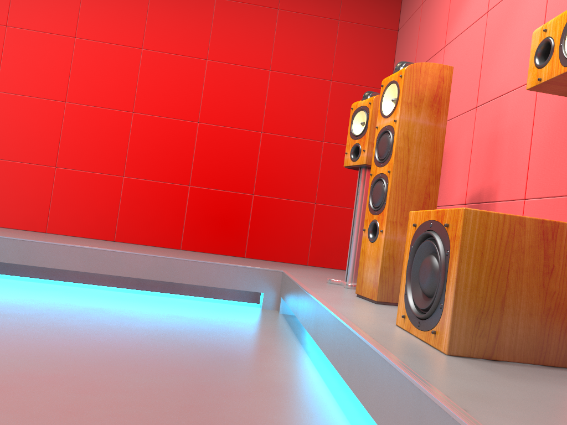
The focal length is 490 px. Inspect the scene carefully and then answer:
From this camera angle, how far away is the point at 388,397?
1037 mm

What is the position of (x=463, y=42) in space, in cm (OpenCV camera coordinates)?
(101, -96, 277)

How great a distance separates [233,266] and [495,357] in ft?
6.63

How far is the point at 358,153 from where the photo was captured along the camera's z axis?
2.66 m

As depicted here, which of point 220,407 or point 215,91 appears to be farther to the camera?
point 215,91

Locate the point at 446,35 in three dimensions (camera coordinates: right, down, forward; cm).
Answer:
(100, -109, 303)

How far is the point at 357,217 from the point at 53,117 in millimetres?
2502

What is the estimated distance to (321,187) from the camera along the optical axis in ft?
12.9

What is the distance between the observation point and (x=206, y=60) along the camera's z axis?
3852 mm

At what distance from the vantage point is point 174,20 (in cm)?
382

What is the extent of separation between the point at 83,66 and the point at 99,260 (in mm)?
1661

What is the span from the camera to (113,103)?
12.3ft

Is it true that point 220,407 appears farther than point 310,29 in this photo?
No

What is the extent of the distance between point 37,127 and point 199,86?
1248 mm

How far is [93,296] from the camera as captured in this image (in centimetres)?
271

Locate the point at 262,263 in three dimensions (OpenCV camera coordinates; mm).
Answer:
(-153, 364, 3529)

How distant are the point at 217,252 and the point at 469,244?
111 inches

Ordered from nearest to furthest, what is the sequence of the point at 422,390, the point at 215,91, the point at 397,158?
the point at 422,390, the point at 397,158, the point at 215,91

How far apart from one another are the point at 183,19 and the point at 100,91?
852 millimetres

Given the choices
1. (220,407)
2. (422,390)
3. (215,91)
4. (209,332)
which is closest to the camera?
(422,390)

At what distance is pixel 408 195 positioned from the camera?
2.04 m

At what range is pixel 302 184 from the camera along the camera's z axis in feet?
12.8

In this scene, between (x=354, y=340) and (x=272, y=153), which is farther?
(x=272, y=153)
